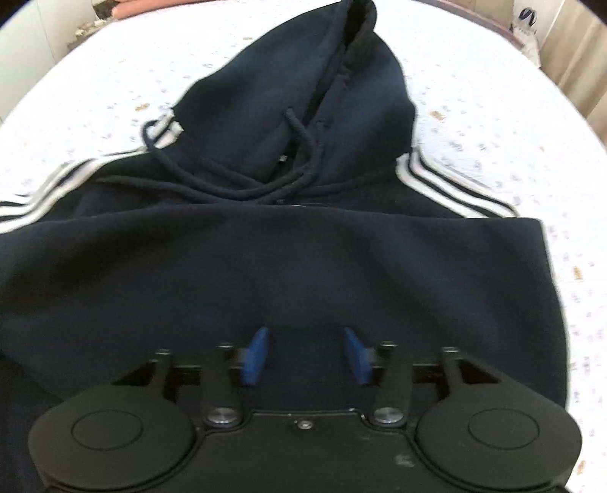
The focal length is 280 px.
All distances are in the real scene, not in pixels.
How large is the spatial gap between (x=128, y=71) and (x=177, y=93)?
0.164 meters

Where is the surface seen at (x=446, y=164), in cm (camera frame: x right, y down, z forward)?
(14.6, -11.0, 25.9)

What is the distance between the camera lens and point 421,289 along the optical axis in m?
0.150

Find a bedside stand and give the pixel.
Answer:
[87,27]

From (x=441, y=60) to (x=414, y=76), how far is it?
169 mm

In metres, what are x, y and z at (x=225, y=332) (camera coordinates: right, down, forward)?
(-0.041, 0.032, 0.131)

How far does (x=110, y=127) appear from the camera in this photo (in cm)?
23.7

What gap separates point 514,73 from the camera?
524 millimetres

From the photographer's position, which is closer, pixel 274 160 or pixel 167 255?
pixel 167 255

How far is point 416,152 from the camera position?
0.822 ft

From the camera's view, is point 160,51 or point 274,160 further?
point 160,51

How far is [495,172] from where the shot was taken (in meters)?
0.270

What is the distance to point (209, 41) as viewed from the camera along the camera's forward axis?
0.344 metres

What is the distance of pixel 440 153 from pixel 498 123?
20.1 centimetres

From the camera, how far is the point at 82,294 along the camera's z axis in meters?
0.128

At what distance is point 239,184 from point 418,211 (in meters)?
0.147

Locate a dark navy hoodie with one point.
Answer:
[303, 264]

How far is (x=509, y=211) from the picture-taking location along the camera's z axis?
0.220 m

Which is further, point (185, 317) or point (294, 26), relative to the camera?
point (294, 26)
